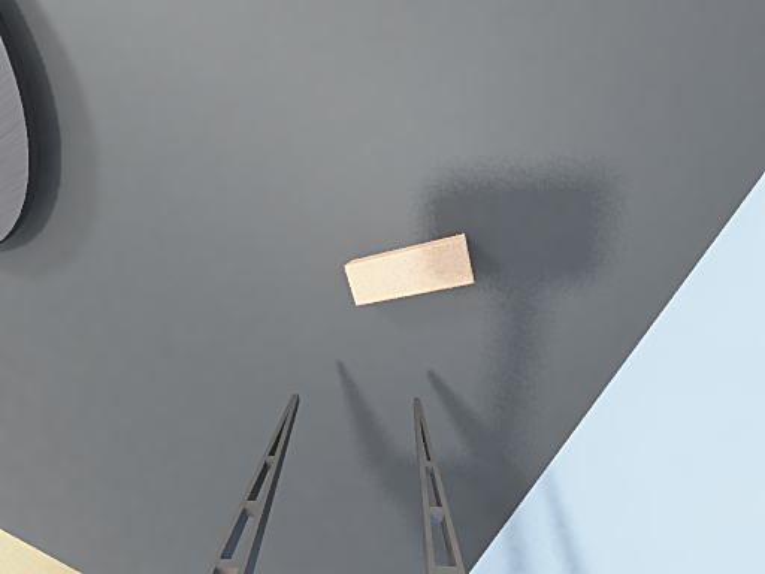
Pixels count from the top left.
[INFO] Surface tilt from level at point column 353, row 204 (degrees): 0
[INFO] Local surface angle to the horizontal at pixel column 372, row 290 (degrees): 0
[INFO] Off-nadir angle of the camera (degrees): 22
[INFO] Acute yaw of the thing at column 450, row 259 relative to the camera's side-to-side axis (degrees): 16
